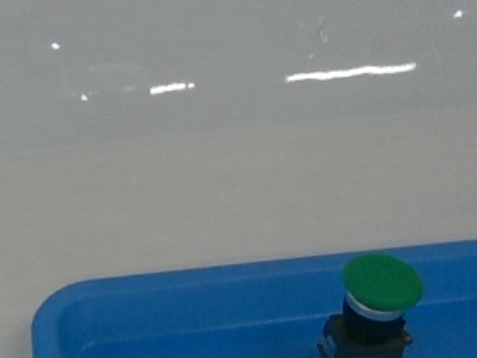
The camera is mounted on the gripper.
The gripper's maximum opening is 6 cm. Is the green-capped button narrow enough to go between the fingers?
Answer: Yep.
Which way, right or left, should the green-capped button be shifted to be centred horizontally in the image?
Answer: Left.
